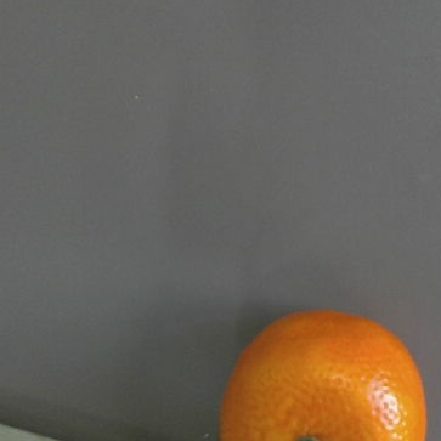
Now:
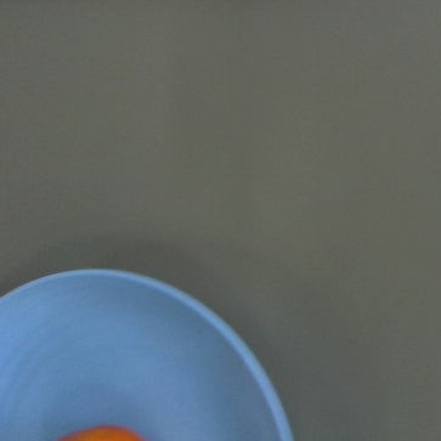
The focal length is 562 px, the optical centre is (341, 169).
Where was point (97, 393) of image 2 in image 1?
out of view
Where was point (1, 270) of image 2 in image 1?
out of view
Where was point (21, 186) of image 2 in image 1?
out of view
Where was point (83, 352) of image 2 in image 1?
out of view
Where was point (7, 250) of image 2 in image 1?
out of view
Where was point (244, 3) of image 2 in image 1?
out of view
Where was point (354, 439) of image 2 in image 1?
out of view
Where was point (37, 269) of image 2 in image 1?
out of view
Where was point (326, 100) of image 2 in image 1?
out of view
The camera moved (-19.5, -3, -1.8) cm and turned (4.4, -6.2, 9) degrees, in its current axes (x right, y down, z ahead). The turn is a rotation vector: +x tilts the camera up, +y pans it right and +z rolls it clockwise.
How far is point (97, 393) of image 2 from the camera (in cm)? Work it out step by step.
Match in image 1: out of view, so can't triangulate
Estimated depth ≈ 31.6 cm
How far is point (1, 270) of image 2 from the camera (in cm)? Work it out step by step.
Match in image 1: out of view, so can't triangulate
Estimated depth ≈ 33.6 cm
